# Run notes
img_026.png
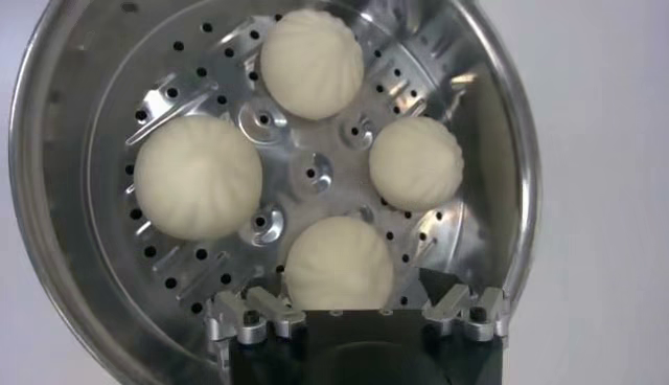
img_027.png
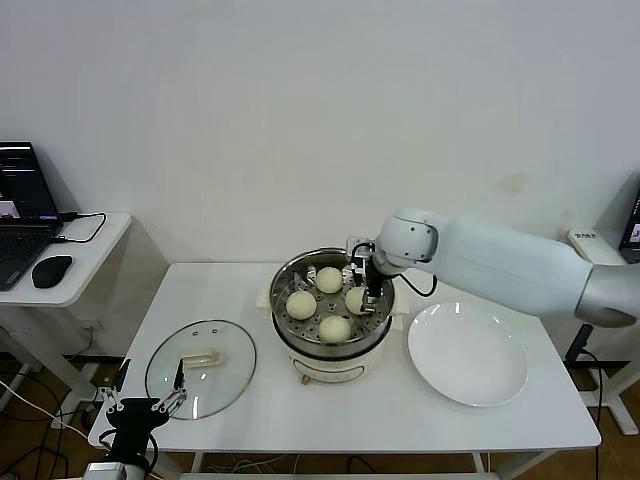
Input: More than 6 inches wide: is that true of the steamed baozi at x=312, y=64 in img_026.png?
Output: No
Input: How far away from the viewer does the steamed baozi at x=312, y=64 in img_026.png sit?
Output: 8.7 inches
